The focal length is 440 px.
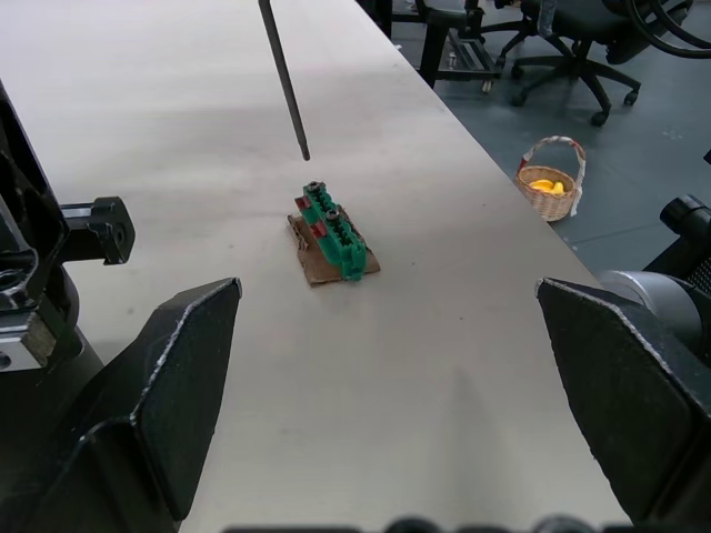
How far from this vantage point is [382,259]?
16.9cm

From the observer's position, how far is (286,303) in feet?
0.50

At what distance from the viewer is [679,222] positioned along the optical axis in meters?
0.48

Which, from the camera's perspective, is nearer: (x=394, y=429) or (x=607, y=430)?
(x=607, y=430)

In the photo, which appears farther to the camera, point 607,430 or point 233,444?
point 233,444

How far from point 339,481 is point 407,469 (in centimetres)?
1.8

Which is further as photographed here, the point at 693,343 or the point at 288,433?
the point at 693,343

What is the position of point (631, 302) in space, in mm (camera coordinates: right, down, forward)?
(50, 7, 78)

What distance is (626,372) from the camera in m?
0.07

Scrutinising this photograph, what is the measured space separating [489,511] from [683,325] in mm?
281

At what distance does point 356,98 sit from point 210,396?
0.23m

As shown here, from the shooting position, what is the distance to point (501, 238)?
178mm

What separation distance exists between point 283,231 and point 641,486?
143mm

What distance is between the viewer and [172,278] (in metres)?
0.16

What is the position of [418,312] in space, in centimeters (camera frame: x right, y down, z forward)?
(2.2, 1.7, 14.9)

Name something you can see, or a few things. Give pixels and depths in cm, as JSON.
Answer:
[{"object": "green block", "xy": [331, 235], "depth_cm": 15.9}]

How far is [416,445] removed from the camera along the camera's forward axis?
116 mm

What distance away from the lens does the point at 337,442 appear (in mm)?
116
